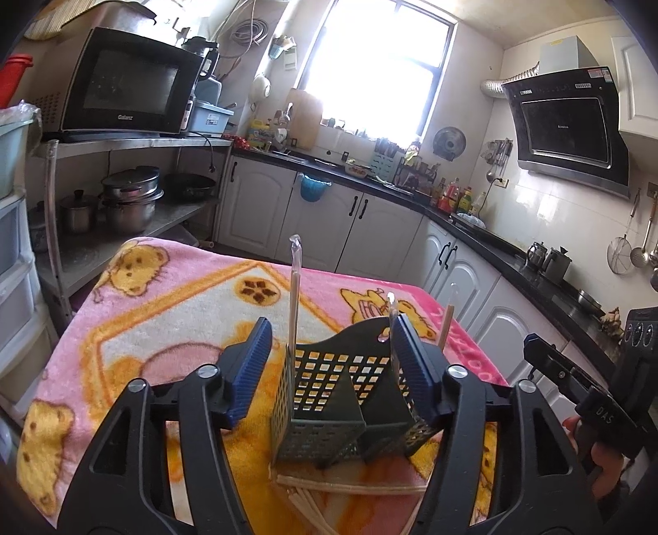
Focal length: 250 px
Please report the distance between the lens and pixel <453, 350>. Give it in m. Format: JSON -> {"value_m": 0.478}
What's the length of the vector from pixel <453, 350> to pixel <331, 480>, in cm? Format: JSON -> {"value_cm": 39.2}
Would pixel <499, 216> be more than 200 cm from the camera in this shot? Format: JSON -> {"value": false}
